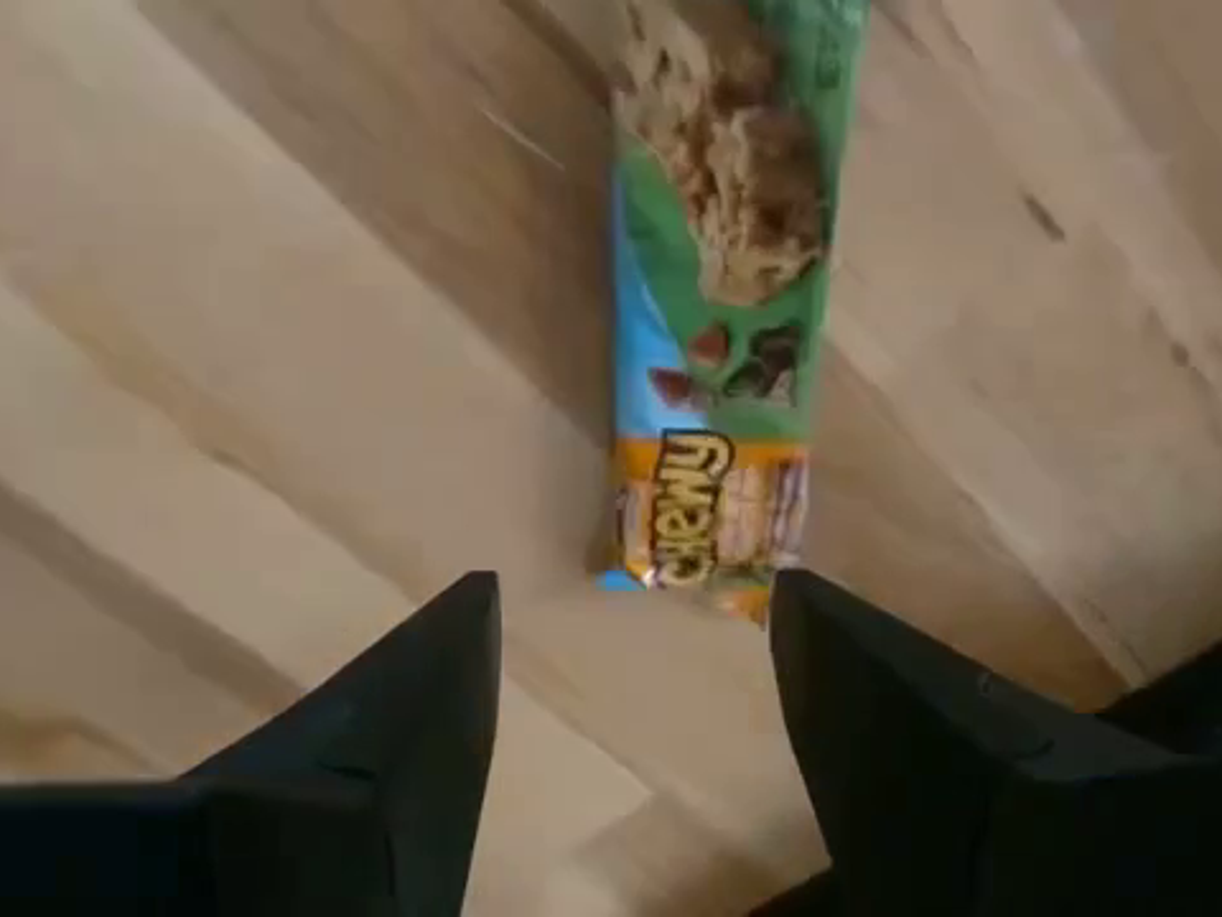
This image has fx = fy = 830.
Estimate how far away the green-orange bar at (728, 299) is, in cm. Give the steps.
True size ~ 3.4 cm
Endpoints: (615, 285), (825, 312)
Apparent size = sqrt((825 - 615)**2 + (312 - 285)**2) = 212 px
Depth = focal length * true size / apparent size = 830 * 3.4 / 212 = 13.3 cm
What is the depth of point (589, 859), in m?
0.21
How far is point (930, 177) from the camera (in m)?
0.14
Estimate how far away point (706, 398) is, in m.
0.14
